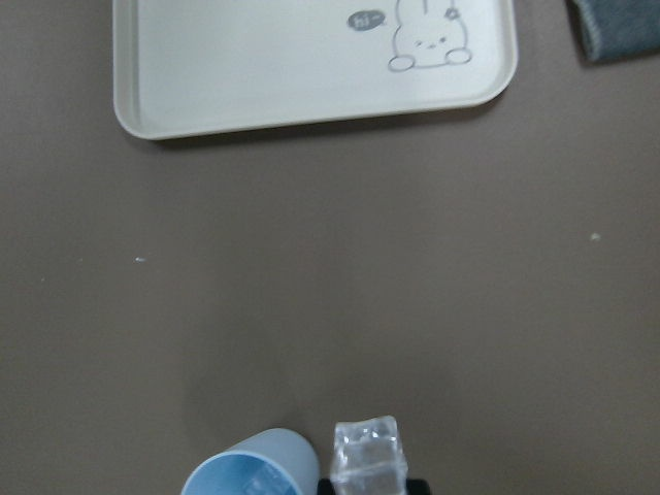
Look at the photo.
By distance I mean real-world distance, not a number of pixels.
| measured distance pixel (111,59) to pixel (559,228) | 37.3 cm |
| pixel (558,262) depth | 32.4 cm |
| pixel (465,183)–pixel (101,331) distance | 30.0 cm |
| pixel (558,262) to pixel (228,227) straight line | 23.8 cm |
